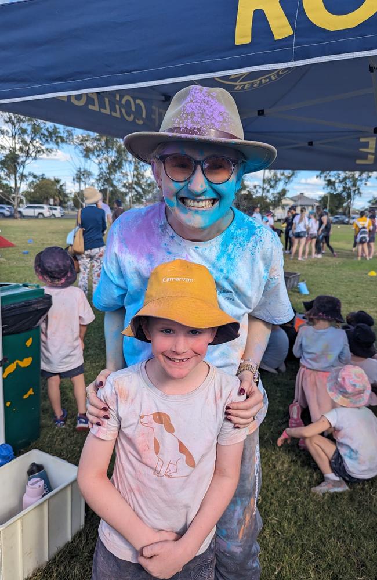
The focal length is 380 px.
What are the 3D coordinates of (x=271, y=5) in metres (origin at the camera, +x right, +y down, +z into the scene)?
(0.31, -1.06, 1.43)

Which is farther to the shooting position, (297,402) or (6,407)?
(297,402)

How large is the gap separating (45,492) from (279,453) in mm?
1862

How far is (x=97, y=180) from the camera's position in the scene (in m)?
40.2

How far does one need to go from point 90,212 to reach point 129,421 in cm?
588

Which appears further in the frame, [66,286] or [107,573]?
[66,286]

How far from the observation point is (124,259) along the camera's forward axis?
1.45 metres

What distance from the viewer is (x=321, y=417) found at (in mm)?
2904

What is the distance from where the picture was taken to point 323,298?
350cm

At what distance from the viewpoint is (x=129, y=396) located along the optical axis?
4.23 feet

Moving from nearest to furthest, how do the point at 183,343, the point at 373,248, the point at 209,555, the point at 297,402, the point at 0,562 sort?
1. the point at 183,343
2. the point at 209,555
3. the point at 0,562
4. the point at 297,402
5. the point at 373,248

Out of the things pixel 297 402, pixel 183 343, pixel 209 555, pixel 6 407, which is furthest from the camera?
pixel 297 402

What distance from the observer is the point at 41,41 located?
1.70m

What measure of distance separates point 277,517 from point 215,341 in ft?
5.83

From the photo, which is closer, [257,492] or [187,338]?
[187,338]

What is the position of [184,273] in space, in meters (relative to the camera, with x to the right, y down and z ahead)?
(-0.01, -0.05, 1.20)

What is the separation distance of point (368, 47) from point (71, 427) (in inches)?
129

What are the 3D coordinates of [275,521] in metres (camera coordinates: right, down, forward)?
(0.56, 1.48, 2.45)

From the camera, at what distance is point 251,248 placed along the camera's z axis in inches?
56.3

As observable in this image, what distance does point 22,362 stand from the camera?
2846 millimetres

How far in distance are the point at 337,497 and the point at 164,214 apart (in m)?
2.43

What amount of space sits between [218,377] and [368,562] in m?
1.77

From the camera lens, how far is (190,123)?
125cm
